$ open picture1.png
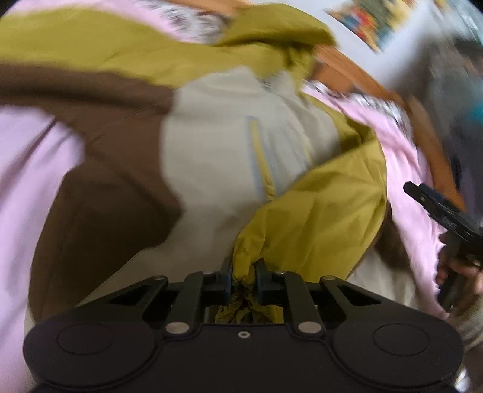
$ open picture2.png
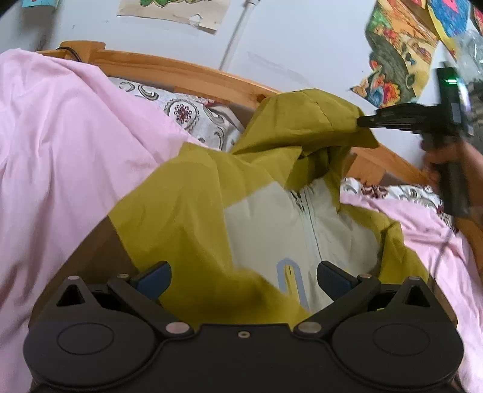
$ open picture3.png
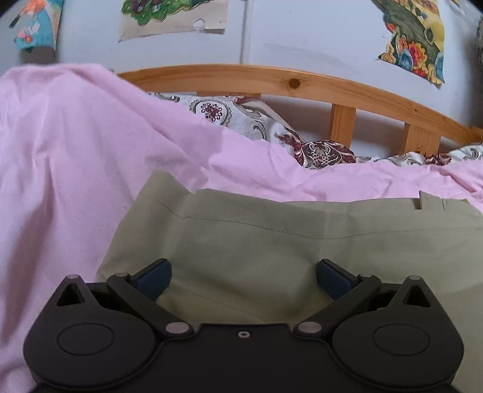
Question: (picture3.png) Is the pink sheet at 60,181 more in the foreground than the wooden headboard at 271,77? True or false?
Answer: True

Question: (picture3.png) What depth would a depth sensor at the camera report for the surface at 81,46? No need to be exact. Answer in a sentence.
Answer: The surface at 81,46 has a depth from the camera of 0.36 m.

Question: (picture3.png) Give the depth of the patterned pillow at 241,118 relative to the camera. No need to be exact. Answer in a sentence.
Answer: The range from the camera to the patterned pillow at 241,118 is 0.34 m.

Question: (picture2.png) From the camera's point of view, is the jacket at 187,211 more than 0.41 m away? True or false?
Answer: False

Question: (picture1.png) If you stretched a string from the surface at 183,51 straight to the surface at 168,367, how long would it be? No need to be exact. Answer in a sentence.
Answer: The vector from the surface at 183,51 to the surface at 168,367 has a length of 0.35 m.

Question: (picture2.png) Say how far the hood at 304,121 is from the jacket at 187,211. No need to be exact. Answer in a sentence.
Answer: In the real scene, the hood at 304,121 and the jacket at 187,211 are separated by 0.26 m, point to point.

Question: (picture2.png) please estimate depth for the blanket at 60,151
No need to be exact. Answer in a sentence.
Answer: From the lens, the blanket at 60,151 is about 0.16 m away.

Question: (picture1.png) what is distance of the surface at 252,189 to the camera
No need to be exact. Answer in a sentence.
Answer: The surface at 252,189 appears at a camera distance of 0.26 m.

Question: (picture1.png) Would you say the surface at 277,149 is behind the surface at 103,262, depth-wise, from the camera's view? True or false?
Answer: True

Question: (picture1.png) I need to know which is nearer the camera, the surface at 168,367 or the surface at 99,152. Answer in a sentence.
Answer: Of the surface at 168,367 and the surface at 99,152, the lower depth value goes to the surface at 168,367.

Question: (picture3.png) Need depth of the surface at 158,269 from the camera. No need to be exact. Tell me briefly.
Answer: The depth at the surface at 158,269 is 0.12 m.

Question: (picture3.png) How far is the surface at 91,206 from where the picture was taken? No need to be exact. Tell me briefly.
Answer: The surface at 91,206 sits 0.13 m from the camera.

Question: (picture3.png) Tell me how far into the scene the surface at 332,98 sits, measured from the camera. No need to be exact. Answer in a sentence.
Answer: Relative to the camera, the surface at 332,98 sits at a depth of 0.37 m.

